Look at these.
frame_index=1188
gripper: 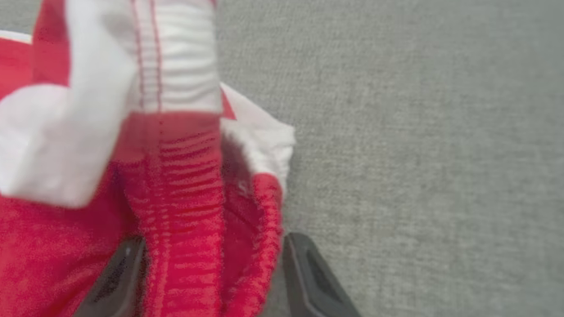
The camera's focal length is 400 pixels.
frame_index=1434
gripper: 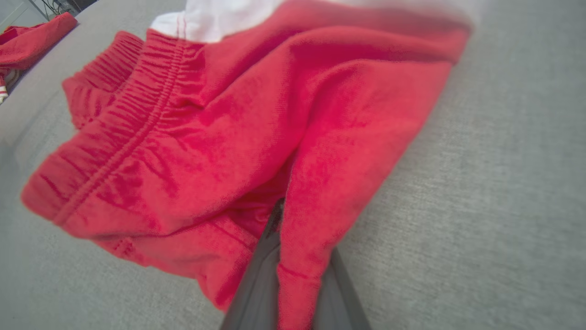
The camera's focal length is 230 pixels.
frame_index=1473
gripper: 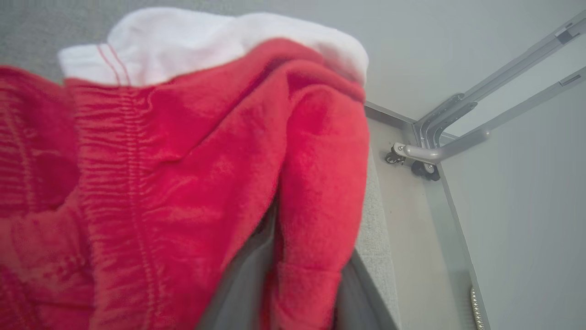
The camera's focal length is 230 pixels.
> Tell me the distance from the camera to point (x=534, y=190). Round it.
roughly 0.51 m
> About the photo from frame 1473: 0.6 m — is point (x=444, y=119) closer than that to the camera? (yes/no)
no
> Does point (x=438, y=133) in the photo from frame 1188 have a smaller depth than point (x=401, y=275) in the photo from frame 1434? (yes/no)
no
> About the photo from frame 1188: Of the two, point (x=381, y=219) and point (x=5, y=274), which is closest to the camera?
point (x=5, y=274)
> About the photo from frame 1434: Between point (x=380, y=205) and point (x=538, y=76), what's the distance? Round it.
roughly 0.09 m
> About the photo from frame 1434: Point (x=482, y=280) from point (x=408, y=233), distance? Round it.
roughly 0.03 m
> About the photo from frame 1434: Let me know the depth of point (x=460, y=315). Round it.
roughly 0.07 m
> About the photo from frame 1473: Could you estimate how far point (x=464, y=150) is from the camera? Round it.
roughly 0.68 m
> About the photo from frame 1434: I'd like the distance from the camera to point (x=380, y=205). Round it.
roughly 0.09 m
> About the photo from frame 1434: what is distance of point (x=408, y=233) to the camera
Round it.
roughly 0.09 m
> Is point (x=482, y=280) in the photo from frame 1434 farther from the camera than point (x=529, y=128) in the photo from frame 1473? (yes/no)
no
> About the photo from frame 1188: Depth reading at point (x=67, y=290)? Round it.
roughly 0.08 m
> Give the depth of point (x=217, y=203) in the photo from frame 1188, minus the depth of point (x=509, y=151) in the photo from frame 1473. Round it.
-0.48 m
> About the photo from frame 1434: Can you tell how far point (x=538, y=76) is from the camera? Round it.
roughly 0.09 m
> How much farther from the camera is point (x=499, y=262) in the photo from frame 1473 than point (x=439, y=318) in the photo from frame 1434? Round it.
0.50 m
